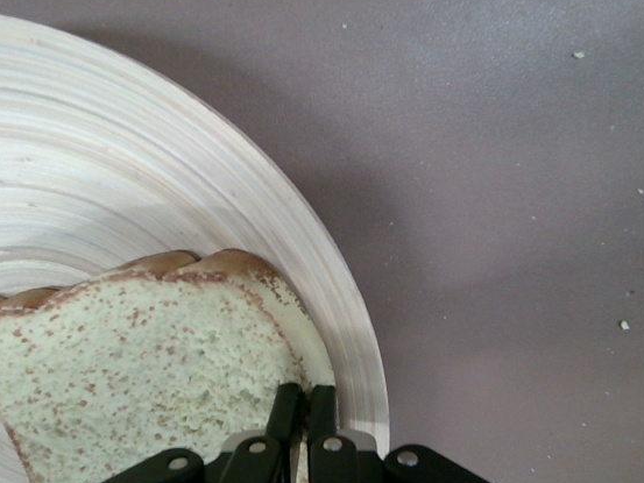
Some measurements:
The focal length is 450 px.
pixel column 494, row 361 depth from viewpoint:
7.9 in.
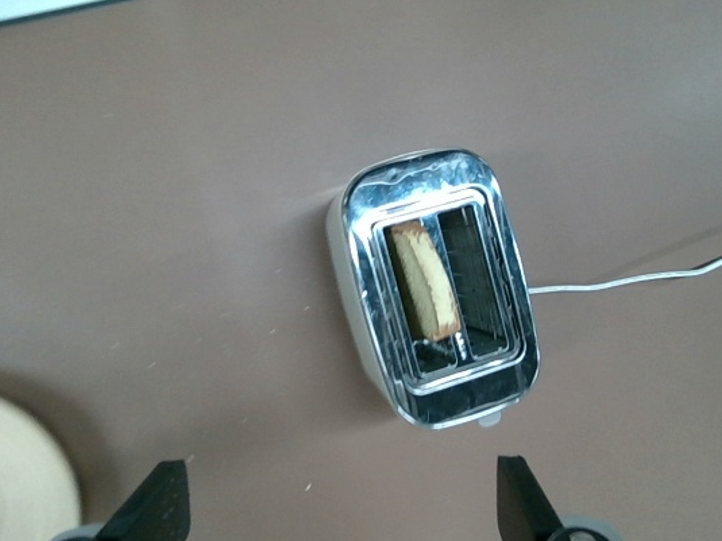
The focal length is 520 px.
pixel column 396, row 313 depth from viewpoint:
18.2 in.
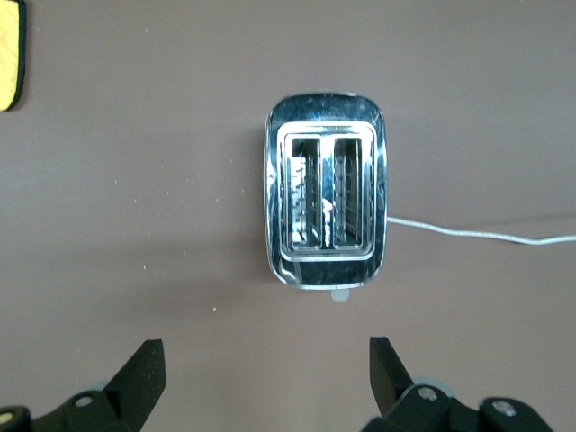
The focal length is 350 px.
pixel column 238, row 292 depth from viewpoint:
24.5 in.
